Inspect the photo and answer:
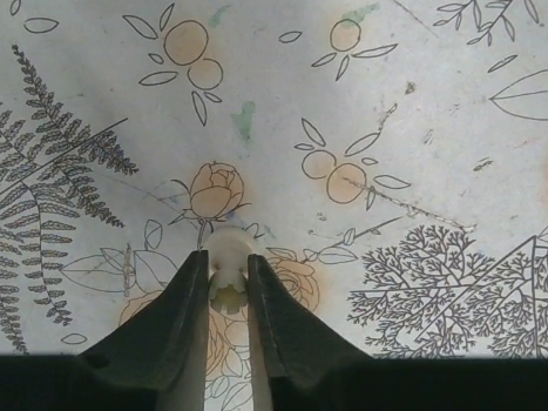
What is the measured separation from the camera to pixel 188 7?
0.133m

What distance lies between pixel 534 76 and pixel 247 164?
0.082 meters

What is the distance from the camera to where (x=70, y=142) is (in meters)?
0.148

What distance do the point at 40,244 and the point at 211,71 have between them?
81 mm

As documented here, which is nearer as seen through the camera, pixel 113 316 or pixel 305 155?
pixel 305 155

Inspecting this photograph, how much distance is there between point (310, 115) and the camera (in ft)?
0.473

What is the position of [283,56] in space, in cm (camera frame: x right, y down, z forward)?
(0.2, -4.1, 13.8)

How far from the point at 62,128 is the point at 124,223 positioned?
35 mm

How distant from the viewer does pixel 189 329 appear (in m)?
0.087

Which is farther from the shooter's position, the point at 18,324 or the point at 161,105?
the point at 18,324

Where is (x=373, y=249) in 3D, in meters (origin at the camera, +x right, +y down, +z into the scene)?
(0.031, 0.014, 0.160)

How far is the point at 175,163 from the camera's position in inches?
5.91

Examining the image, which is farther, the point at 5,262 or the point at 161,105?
the point at 5,262

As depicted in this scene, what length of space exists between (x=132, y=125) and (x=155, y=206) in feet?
0.086

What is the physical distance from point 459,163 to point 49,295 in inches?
5.45

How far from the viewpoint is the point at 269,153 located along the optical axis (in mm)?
149

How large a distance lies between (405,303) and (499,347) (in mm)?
36

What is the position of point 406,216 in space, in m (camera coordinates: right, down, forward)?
(0.040, 0.003, 0.155)

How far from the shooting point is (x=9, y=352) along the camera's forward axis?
17.8 centimetres

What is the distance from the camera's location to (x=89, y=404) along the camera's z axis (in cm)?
3.8

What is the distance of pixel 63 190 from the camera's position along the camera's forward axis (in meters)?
0.154
